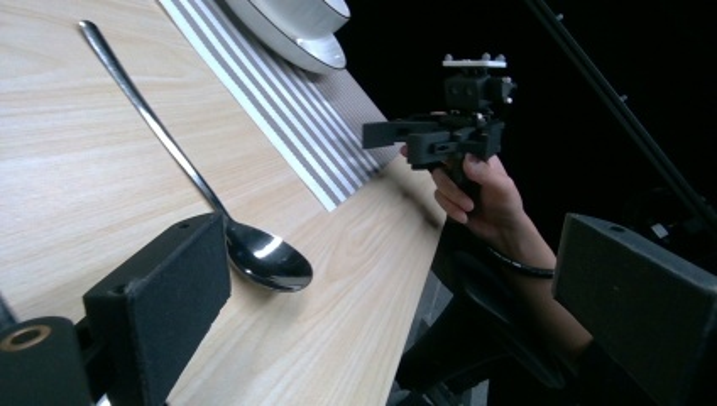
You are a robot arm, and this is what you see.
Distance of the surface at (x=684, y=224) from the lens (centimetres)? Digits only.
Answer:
112.9
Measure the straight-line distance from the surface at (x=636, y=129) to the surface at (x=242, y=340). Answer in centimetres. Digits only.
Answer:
131.2
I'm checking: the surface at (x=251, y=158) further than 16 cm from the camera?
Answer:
Yes
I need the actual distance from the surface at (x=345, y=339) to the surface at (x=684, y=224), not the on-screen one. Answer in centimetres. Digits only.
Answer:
137.4
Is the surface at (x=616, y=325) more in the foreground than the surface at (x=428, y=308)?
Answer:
Yes
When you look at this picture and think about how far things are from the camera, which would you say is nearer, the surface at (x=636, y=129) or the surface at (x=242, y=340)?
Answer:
surface at (x=242, y=340)
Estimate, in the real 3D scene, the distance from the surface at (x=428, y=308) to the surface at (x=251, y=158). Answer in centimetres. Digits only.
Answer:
147.4
